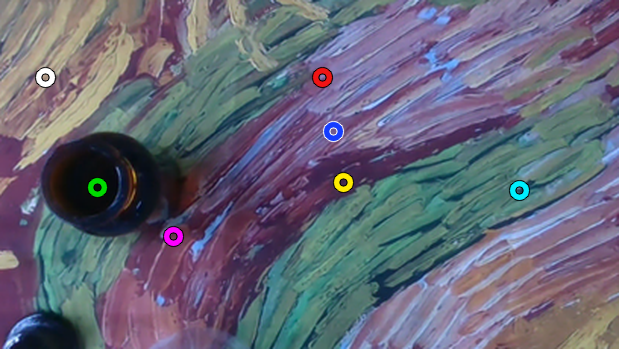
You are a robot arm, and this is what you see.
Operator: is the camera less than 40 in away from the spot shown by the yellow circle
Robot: yes
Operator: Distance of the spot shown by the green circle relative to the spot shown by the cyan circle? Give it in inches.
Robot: The estimated distance from the spot shown by the green circle to the spot shown by the cyan circle is 10.0 in.
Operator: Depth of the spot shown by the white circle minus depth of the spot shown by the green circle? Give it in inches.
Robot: The spot shown by the white circle is more remote from the camera than the spot shown by the green circle by 3.8 in.
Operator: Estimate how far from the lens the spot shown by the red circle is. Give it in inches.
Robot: Along the camera's viewing axis, the spot shown by the red circle is 16.9 in out.
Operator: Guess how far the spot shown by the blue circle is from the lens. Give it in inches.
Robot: Measured from the camera, the spot shown by the blue circle is 16.9 in away.
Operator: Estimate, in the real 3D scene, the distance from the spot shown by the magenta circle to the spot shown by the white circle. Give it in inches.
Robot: Taking depth into account, the spot shown by the magenta circle and the spot shown by the white circle are 5.0 in apart.
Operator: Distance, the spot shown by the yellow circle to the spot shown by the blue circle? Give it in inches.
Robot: The real-world distance between the spot shown by the yellow circle and the spot shown by the blue circle is approximately 1.3 in.
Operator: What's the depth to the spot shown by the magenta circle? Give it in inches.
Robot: The spot shown by the magenta circle has a depth from the camera of 16.7 in.
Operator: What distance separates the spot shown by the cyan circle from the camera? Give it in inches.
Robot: From the viewpoint of this photo, the spot shown by the cyan circle is 16.9 in away.
